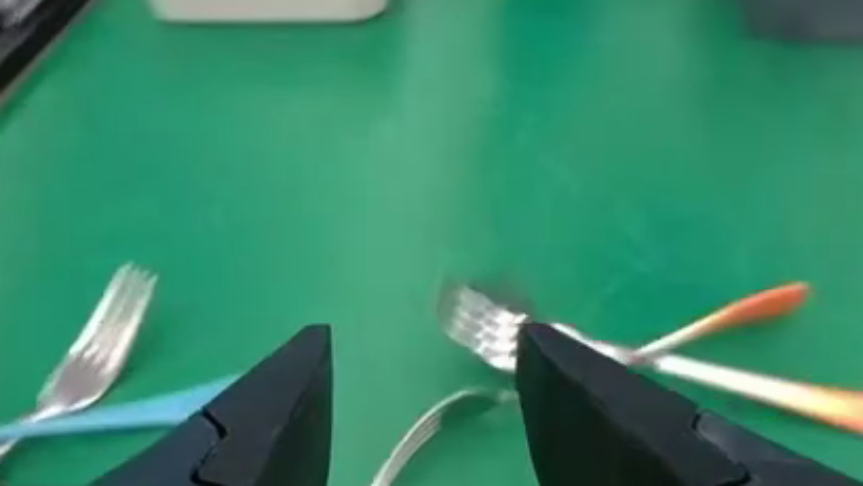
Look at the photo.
how far from the silver fork at (x=406, y=451) are the gripper tips right now

15.8 centimeters.

